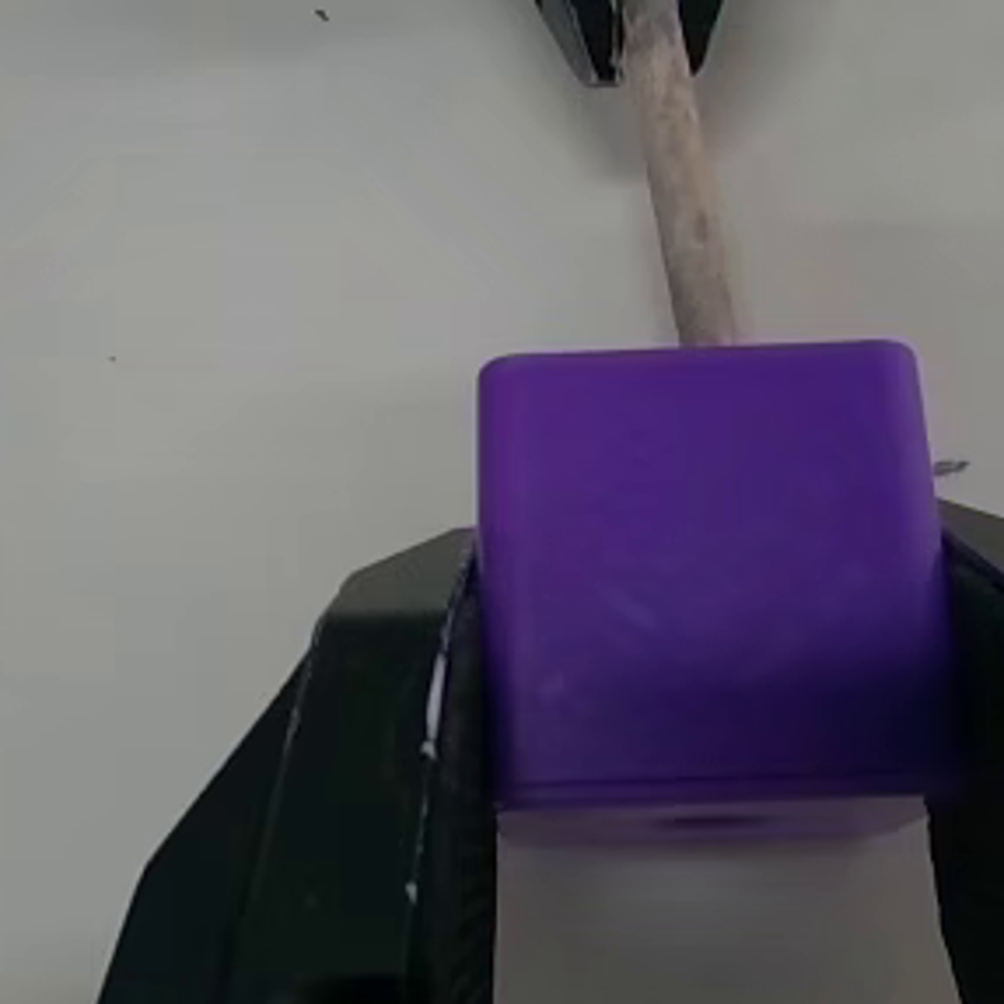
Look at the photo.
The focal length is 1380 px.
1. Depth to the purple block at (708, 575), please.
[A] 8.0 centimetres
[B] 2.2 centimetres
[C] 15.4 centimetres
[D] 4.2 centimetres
A
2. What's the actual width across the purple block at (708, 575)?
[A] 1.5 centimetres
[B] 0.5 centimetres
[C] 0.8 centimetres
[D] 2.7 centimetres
D
